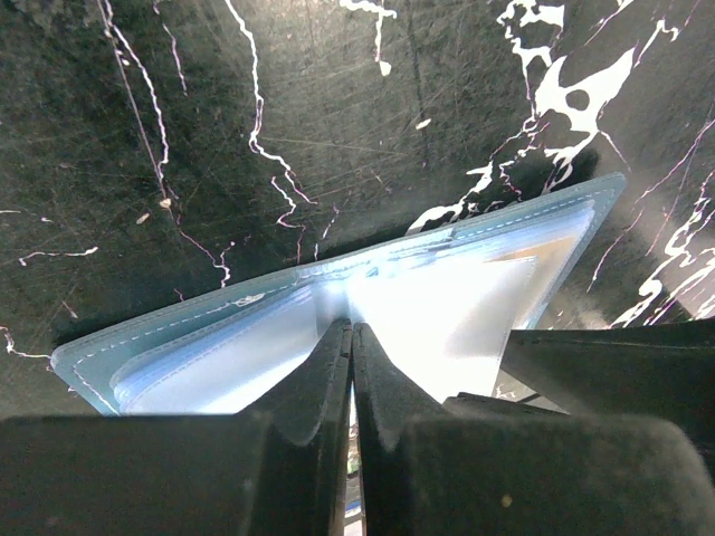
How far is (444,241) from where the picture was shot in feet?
0.43

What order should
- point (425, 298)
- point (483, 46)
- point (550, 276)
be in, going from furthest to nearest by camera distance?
point (550, 276)
point (425, 298)
point (483, 46)

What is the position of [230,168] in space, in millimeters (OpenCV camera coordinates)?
(-24, -19, 91)

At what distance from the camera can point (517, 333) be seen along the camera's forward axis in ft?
0.58

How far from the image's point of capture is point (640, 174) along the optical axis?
0.16 metres

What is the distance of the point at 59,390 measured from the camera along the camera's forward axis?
0.394 ft

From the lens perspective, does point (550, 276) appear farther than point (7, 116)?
Yes

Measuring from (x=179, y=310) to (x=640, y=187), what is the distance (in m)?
0.15

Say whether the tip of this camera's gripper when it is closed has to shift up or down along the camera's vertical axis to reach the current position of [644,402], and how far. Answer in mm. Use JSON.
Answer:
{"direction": "down", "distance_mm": 24}

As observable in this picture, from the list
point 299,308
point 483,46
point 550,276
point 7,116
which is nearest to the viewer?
point 7,116

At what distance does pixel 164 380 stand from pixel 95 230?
4.7 centimetres

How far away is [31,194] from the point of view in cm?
7.9

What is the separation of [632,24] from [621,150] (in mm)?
45

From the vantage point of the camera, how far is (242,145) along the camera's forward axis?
8.9cm

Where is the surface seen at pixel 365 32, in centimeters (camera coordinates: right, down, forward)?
(0.1, -4.0, 8.2)

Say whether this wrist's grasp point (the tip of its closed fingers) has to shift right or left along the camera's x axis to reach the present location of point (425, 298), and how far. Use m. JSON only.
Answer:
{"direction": "right", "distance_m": 0.023}

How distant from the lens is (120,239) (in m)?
0.09

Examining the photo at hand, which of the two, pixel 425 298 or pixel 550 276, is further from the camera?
pixel 550 276

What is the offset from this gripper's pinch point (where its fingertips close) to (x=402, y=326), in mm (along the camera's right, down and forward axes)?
(17, -1, 5)

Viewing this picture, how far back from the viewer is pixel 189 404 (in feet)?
0.43

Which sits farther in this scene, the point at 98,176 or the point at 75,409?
the point at 75,409

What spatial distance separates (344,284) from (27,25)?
8.4 cm

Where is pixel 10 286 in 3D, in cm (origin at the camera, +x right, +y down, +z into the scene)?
(-6.6, 0.4, 9.1)

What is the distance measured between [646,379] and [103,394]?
6.16 inches

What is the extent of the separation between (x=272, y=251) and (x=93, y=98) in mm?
50

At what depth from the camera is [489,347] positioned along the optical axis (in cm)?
19.3

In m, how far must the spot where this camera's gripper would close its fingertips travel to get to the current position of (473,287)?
0.04
